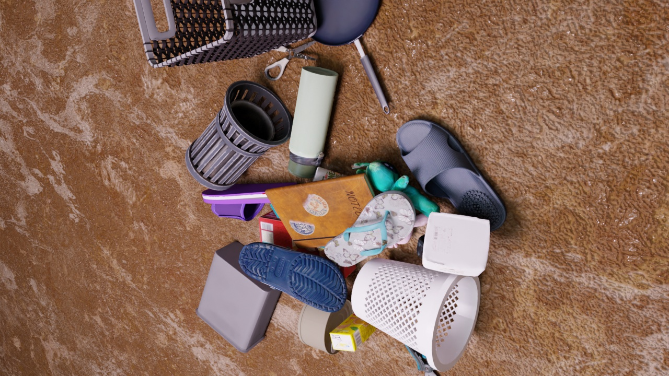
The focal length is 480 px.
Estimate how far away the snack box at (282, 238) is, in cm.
111.8
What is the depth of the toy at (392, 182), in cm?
91.9
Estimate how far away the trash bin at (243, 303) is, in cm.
126.5
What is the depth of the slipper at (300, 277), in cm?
106.3
